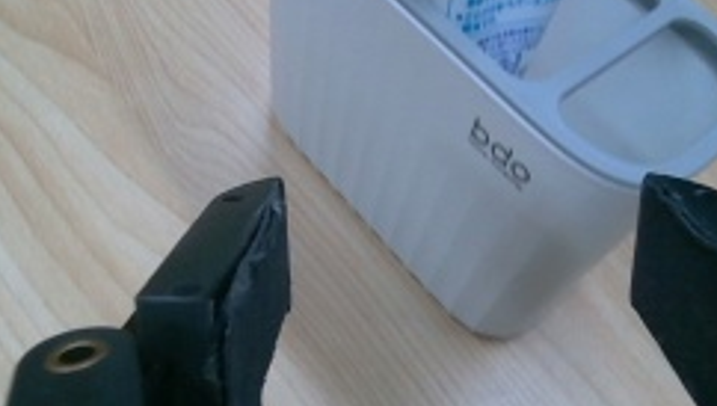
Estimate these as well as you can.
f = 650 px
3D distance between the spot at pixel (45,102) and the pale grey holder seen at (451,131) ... 18 cm
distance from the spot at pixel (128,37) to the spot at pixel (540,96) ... 20 cm
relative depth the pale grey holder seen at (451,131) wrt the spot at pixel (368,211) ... -7 cm
